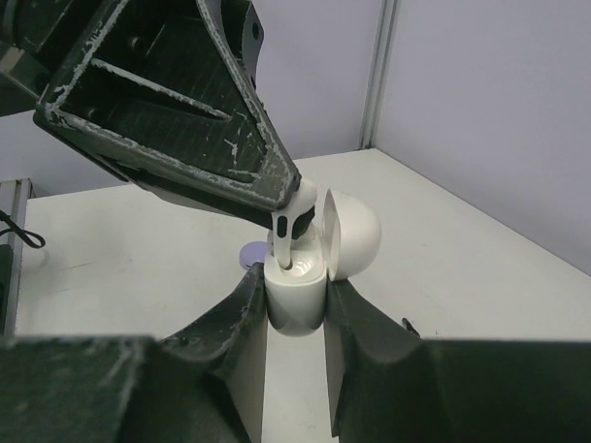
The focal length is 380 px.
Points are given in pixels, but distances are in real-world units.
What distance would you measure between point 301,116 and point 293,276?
0.775 m

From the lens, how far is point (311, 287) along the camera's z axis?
114 millimetres

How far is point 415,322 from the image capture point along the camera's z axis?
1.424 ft

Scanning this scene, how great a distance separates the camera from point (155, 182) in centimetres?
14.5

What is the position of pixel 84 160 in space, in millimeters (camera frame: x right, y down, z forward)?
(-382, -111, 688)

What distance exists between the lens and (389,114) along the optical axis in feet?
2.882

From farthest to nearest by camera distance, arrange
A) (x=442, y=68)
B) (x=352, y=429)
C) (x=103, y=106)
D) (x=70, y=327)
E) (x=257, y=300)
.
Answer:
(x=442, y=68)
(x=70, y=327)
(x=103, y=106)
(x=257, y=300)
(x=352, y=429)

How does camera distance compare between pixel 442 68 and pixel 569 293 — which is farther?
pixel 442 68

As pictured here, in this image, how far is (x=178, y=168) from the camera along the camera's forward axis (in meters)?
0.116

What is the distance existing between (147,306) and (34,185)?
1.363 ft

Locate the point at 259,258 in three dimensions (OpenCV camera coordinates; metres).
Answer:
(-0.046, 0.047, 0.486)

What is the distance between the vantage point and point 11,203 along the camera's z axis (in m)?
0.592

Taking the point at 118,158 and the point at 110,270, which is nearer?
the point at 118,158

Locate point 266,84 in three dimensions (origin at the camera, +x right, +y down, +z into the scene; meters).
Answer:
(-0.059, -0.278, 0.772)

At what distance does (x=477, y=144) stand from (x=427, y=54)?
0.700 ft

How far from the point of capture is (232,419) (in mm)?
64

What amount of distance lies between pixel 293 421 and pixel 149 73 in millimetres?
301

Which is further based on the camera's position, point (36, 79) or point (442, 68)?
point (442, 68)

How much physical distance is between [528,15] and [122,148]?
0.674 meters

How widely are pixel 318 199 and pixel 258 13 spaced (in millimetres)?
360

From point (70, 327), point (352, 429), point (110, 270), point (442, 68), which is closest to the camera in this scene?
point (352, 429)

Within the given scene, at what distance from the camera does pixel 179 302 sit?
43.4cm

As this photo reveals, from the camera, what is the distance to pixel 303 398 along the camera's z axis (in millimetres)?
343
